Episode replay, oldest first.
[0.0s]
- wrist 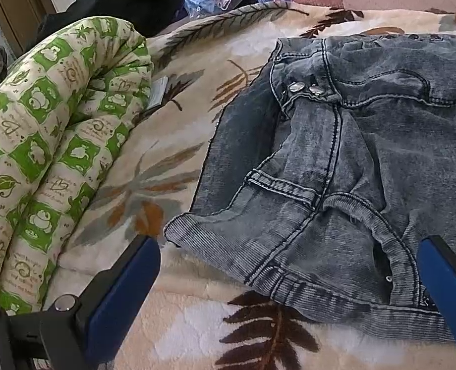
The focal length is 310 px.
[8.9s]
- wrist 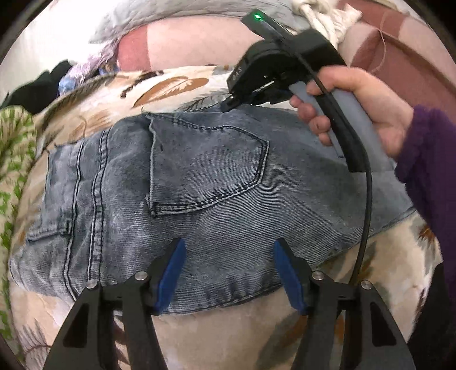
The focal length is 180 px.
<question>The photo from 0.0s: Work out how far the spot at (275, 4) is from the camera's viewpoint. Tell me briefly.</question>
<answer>42.7 cm from the camera.</answer>
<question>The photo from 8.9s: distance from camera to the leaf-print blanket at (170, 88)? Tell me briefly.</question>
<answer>I'd estimate 31.7 cm.</answer>
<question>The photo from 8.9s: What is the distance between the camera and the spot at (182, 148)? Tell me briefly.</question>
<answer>16.3 cm from the camera.</answer>
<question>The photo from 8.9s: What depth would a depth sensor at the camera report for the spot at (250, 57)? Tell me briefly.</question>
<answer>It's about 12.6 cm away.</answer>
